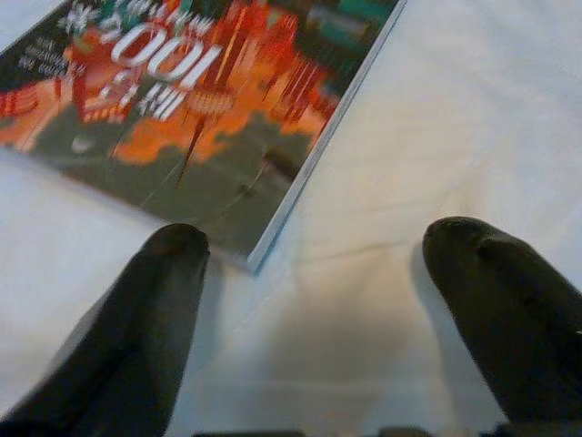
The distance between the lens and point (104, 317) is 6.2 centimeters.
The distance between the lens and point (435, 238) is 10.3 centimeters.
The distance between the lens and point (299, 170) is 12.7 centimeters.
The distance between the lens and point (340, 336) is 10.5 centimeters.
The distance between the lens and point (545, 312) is 6.3 centimeters.
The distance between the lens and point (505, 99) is 14.9 centimeters.
